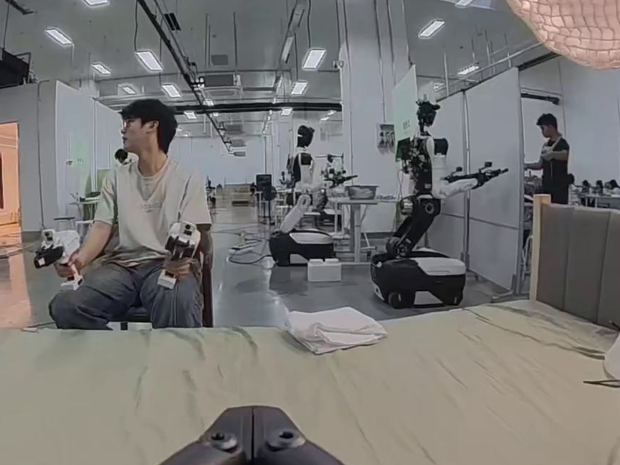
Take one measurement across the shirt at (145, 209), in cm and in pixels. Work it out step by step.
Physical size ≈ 45.3 cm
Edges: (95, 220), (206, 198)
Size in pixels = sqrt((206 - 95)^2 + (220 - 198)^2) = 113 px
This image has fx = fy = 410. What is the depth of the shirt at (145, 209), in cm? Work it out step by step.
Distance from the camera = focal length * physical size / size in pixels = 410 * 45.3 / 113 = 164.4 cm
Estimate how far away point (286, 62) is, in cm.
776.8
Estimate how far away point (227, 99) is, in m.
8.119
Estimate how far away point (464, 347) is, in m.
0.955
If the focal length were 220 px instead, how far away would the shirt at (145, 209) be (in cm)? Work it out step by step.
Distance from the camera = focal length * physical size / size in pixels = 220 * 45.3 / 113 = 88.2 cm
